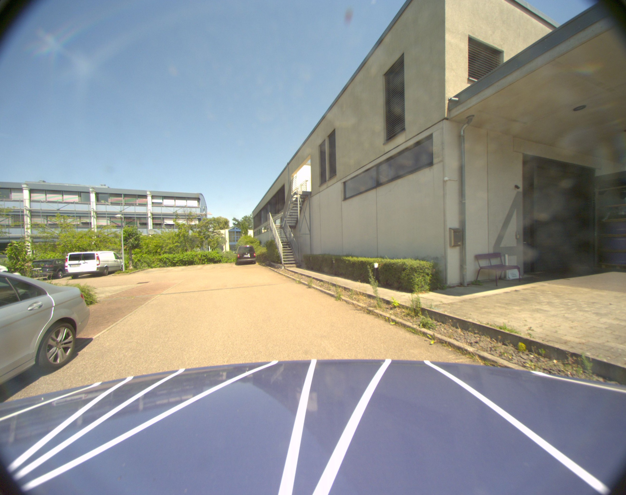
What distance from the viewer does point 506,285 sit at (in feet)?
22.2

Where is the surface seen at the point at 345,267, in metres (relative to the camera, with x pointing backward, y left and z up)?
(-8.83, -1.28, -0.70)

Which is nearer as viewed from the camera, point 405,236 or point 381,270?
point 381,270

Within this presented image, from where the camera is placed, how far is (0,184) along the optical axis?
83.0ft

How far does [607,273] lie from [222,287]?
1555 cm

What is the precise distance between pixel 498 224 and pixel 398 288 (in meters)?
3.80

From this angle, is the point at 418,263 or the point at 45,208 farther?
the point at 45,208

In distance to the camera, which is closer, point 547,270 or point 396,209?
point 396,209

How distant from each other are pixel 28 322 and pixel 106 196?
126 feet

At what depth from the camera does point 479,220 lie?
259 inches

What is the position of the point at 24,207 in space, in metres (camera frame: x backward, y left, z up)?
(-26.27, 34.69, 5.00)

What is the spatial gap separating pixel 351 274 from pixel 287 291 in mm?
2590

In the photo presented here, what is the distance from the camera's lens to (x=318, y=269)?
11.6 m

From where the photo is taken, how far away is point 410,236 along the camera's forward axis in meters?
7.31

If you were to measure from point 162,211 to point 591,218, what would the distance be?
4019 cm

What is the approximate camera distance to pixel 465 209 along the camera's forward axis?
611 cm

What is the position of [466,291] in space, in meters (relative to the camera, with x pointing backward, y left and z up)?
(-6.18, -4.28, -1.15)

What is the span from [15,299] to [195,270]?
17458mm

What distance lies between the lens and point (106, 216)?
29005mm

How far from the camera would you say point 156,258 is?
71.2ft

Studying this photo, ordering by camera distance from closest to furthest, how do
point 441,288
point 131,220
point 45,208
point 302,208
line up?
point 441,288 < point 302,208 < point 45,208 < point 131,220

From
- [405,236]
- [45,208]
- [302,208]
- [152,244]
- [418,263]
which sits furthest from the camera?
[45,208]

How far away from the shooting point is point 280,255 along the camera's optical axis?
15.1 meters
